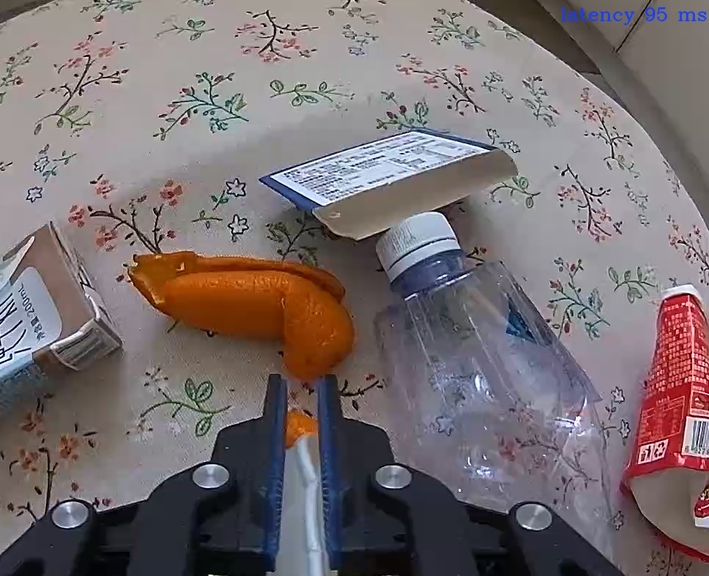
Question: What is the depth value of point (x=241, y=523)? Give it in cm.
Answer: approximately 6.9 cm

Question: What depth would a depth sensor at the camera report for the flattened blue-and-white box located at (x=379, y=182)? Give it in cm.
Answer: approximately 16.2 cm

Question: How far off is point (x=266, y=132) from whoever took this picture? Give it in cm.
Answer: approximately 20.9 cm

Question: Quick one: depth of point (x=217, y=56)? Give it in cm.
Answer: approximately 22.6 cm

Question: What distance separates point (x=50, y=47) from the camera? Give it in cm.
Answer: approximately 20.8 cm

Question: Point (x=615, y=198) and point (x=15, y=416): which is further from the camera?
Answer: point (x=615, y=198)

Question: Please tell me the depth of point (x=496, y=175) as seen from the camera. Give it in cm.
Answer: approximately 18.7 cm

